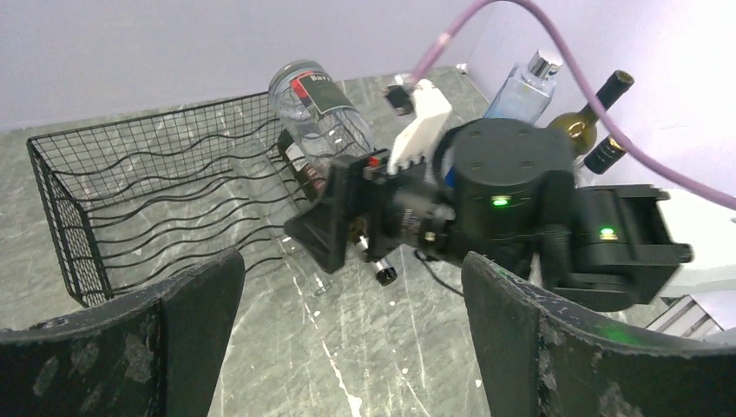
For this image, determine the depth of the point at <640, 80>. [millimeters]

I'd say 668 millimeters.

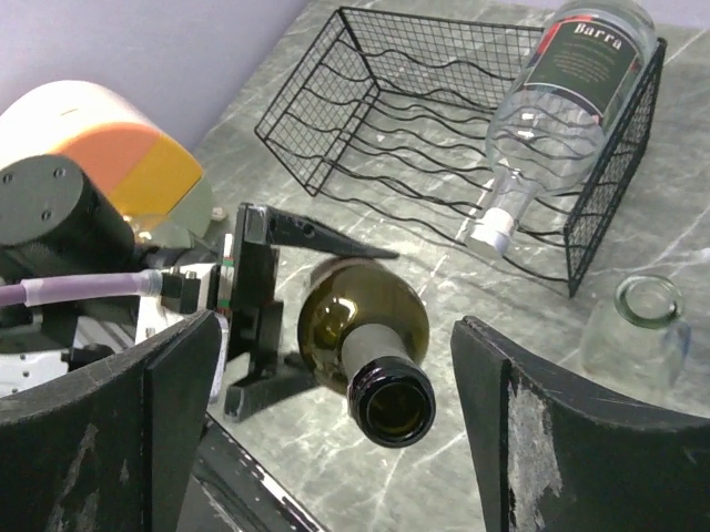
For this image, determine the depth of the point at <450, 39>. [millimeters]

I'd say 707 millimeters.

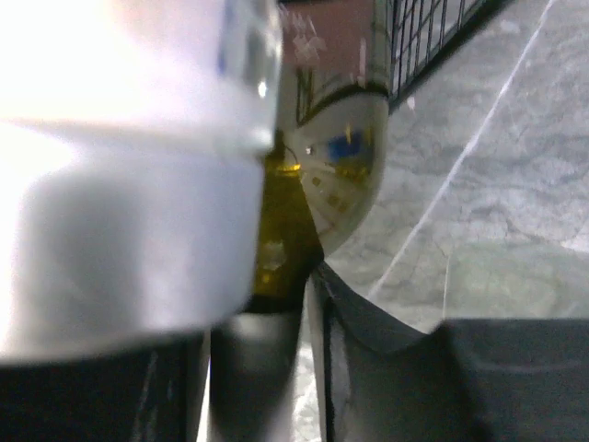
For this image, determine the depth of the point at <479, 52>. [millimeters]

I'd say 184 millimeters.

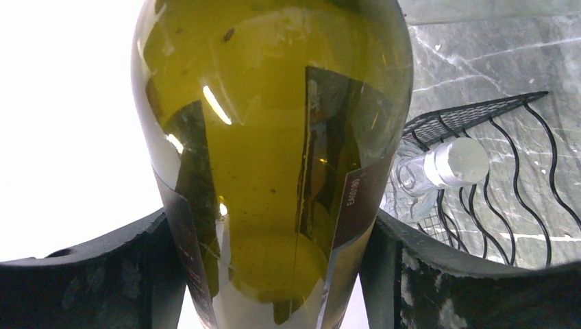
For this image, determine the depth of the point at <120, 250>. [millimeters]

I'd say 78 millimeters.

